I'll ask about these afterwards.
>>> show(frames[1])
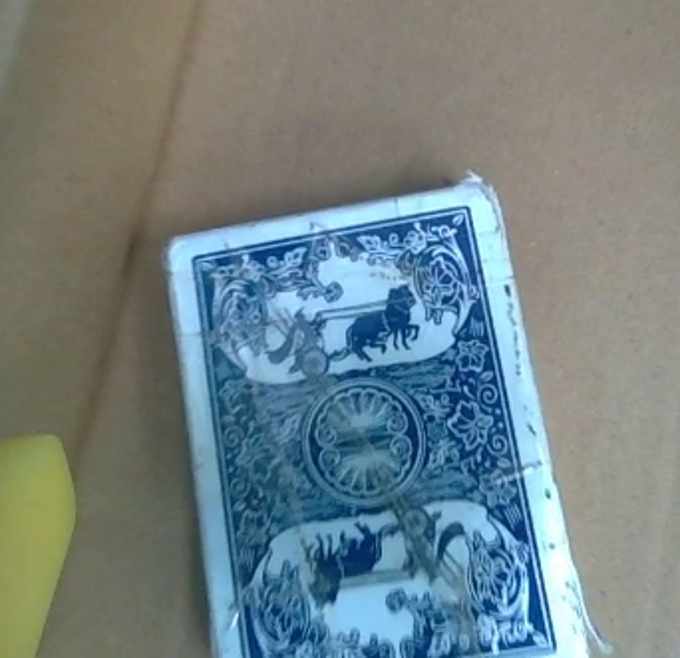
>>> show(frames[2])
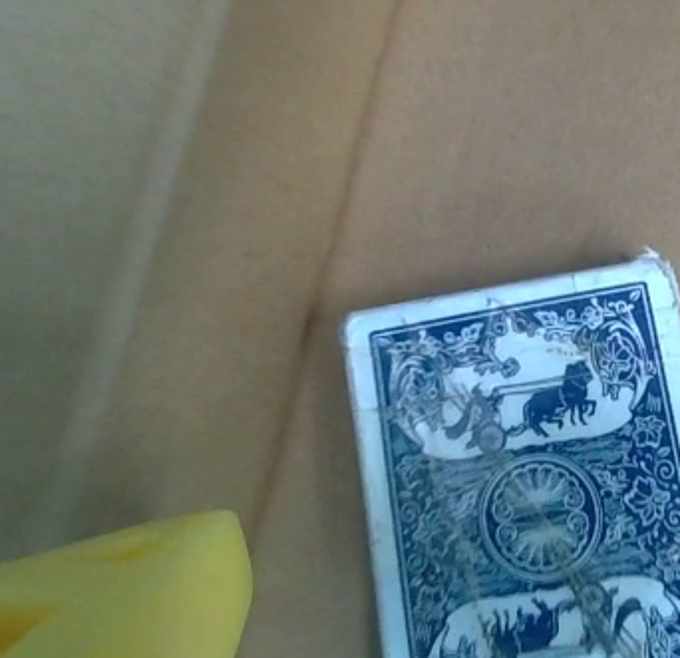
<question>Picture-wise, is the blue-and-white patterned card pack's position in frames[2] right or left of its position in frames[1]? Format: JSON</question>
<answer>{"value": "right"}</answer>
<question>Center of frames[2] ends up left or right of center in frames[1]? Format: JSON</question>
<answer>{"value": "left"}</answer>
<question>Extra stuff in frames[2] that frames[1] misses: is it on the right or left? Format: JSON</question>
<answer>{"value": "left"}</answer>
